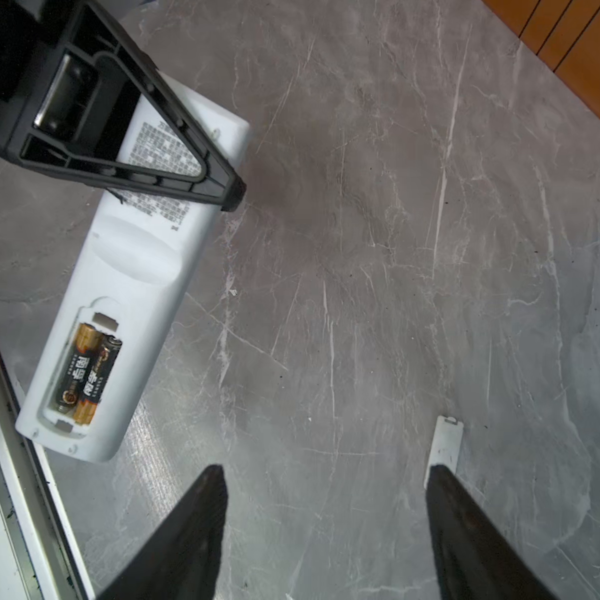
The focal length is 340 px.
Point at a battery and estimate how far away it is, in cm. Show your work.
Pixel: (111, 344)
Opposite edges: (79, 424), (113, 337)
Size in pixels = √((113 - 79)² + (424 - 337)²) = 93 px
Real size ≈ 4.7 cm
Depth = focal length · real size / size in pixels = 340 · 4.7 / 93 = 17.2 cm
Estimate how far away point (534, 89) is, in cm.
44.8
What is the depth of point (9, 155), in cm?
12.8
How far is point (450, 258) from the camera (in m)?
0.363
